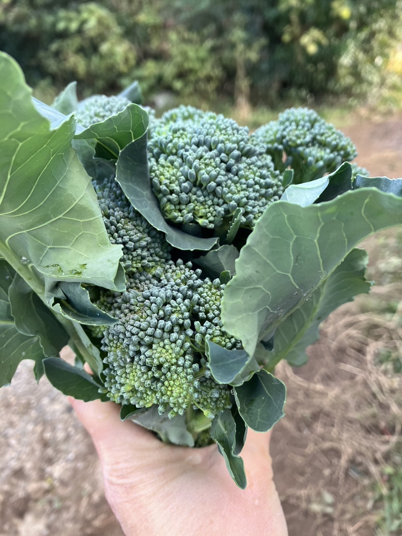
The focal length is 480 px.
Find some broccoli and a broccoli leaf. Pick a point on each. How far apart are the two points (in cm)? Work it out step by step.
Broccoli: pixel (157, 320), depth ≈ 17.4 cm
Broccoli leaf: pixel (318, 310), depth ≈ 23.2 cm
Offset across the image ≈ 7.2 cm
Depth offset = 23.2 - 17.4 = 5.8 cm
Distance = √(offset across the image² + depth offset²) = √(7.2² + 5.8²) = 9.2 cm
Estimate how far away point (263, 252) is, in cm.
15.0
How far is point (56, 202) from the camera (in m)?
0.16
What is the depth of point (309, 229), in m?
0.15
